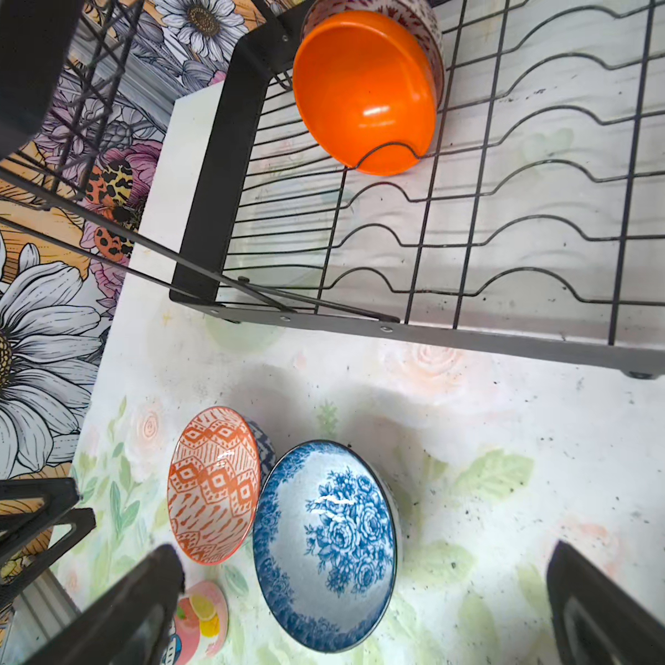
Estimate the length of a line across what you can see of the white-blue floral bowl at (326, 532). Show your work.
Actual span: about 10.3 cm
Opposite edges: (254, 551), (398, 541)
Apparent span = sqrt((398 - 254)^2 + (551 - 541)^2) = 144 px
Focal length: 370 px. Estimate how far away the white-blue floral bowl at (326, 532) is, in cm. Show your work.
Depth = focal length * actual span / apparent span = 370 * 10.3 / 144 = 26.5 cm
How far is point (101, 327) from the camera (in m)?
0.624
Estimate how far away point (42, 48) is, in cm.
11.8
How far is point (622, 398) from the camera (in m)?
0.217
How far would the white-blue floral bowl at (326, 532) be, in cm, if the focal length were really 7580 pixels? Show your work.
Depth = focal length * actual span / apparent span = 7580 * 10.3 / 144 = 542.2 cm
